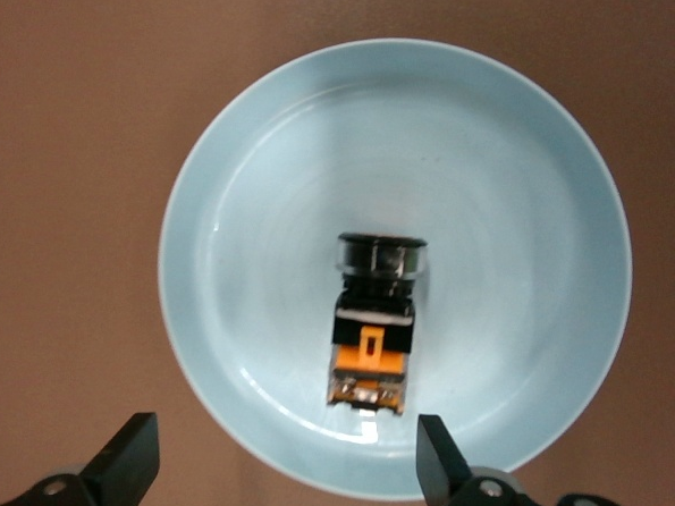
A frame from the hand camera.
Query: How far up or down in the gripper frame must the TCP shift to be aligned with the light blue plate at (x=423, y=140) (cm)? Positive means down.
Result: -11.4
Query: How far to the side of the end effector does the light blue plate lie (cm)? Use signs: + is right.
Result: +5.4
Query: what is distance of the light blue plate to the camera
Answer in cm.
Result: 17.6
